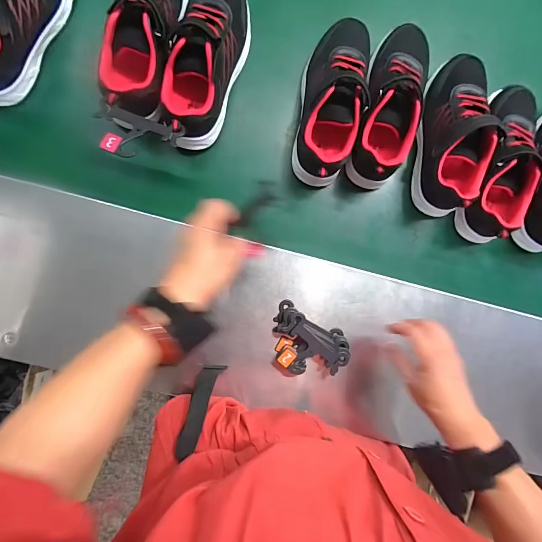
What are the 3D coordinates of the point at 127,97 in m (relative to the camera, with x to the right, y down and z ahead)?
(-0.181, -0.218, 0.407)

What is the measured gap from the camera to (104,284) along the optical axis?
516mm

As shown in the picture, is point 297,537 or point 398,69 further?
point 398,69

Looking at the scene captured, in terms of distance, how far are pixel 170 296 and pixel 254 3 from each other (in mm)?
957

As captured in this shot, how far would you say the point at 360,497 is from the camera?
20.8cm

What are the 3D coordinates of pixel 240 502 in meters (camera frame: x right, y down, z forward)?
(-0.017, 0.125, 0.174)

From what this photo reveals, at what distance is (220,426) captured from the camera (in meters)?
0.372

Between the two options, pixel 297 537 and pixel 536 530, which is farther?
pixel 536 530

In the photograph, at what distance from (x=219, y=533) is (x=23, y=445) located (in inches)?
6.36

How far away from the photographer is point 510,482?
0.305 meters

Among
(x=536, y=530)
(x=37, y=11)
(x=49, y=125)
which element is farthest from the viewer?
(x=49, y=125)

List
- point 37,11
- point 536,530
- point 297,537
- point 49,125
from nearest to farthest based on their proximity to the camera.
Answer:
1. point 297,537
2. point 536,530
3. point 37,11
4. point 49,125

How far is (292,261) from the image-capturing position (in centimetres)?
47.3

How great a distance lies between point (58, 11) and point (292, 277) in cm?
49.2

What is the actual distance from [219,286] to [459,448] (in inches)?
11.69

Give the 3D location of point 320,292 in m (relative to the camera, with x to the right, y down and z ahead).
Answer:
(0.073, 0.031, 0.478)

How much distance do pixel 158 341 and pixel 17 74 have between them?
1.407 feet

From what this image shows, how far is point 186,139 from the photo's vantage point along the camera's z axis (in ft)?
1.474

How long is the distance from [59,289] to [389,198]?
0.534m

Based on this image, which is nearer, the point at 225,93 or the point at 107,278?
the point at 225,93

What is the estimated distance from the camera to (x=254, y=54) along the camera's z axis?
972 millimetres

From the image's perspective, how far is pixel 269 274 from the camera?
47.1 centimetres

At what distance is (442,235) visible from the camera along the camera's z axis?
514mm
